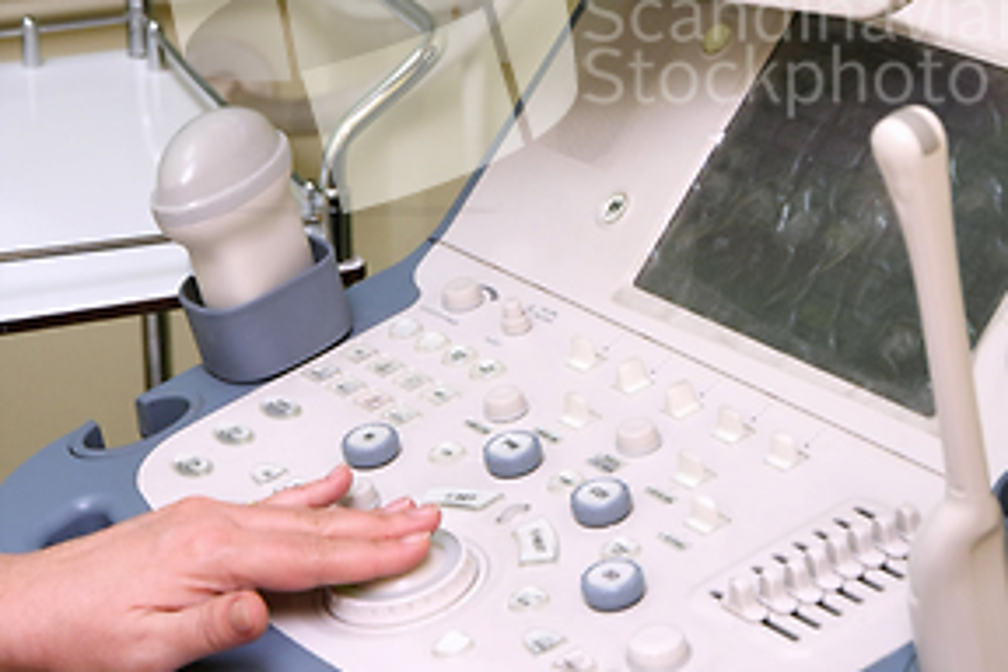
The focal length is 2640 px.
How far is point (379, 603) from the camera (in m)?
1.158
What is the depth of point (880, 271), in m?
1.267
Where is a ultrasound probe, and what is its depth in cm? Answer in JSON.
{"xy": [964, 505], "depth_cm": 103.9}
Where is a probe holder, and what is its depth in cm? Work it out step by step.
Location: (271, 323)
Edges: (201, 348), (344, 295)
Size in the image = √((344 - 201)² + (348 - 295)²) = 153 px
Real size ≈ 7.7 cm
Distance from the camera = focal length × real size / size in the image = 2640 × 7.7 / 153 = 132.9 cm
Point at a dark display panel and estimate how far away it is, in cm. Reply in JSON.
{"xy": [834, 208], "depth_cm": 128.9}
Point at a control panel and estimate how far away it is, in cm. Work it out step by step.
Location: (575, 526)
Edges: (183, 428), (904, 617)
Size in the image = √((904 - 183)² + (617 - 428)²) = 745 px
Real size ≈ 33.3 cm
Distance from the camera = focal length × real size / size in the image = 2640 × 33.3 / 745 = 118.0 cm
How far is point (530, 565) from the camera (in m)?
1.169
